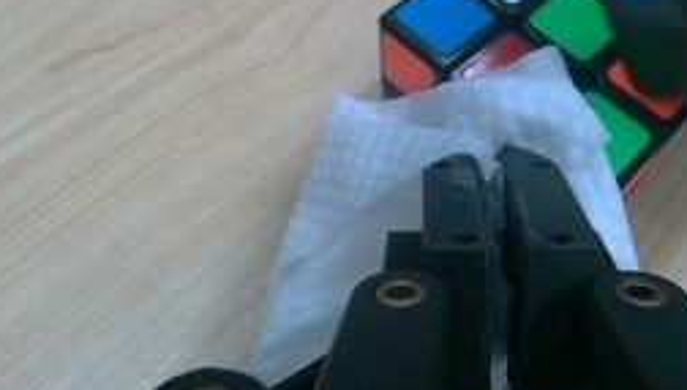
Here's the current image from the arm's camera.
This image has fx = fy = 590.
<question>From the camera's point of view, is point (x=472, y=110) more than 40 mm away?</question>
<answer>yes</answer>
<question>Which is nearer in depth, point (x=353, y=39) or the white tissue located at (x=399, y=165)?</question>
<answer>the white tissue located at (x=399, y=165)</answer>
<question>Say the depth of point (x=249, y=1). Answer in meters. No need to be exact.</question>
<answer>0.19 m</answer>
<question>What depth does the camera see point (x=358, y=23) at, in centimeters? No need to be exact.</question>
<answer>19 cm</answer>
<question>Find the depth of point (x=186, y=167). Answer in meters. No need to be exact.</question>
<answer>0.17 m</answer>
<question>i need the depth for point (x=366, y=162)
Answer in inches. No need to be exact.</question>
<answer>4 in</answer>
